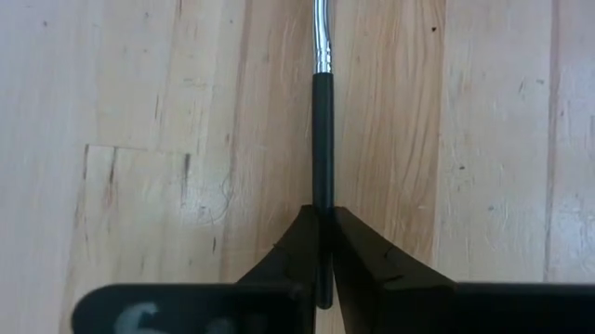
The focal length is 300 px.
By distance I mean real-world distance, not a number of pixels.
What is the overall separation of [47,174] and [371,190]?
114 mm

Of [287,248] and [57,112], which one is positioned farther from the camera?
[57,112]

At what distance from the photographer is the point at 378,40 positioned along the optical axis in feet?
0.354

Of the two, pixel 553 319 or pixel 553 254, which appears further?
pixel 553 254

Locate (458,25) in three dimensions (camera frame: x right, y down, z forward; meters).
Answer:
(0.057, -0.052, 0.108)

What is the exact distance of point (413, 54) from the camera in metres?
0.108

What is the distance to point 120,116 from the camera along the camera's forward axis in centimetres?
10.6

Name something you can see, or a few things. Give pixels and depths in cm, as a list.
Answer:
- brush (322, 139): 10.5 cm
- counter (139, 110): 10.6 cm

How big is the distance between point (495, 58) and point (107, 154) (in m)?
0.143

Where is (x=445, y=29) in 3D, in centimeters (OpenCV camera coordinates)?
(5.3, -5.1, 10.8)

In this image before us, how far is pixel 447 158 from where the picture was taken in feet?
0.351

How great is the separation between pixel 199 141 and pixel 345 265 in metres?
0.065

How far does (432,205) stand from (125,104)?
11.5 cm

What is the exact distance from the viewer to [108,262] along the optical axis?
106 millimetres

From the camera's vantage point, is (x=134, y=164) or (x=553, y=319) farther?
(x=134, y=164)

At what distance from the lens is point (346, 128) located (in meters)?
0.108

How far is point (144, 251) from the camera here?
106 millimetres

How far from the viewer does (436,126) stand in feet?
0.352
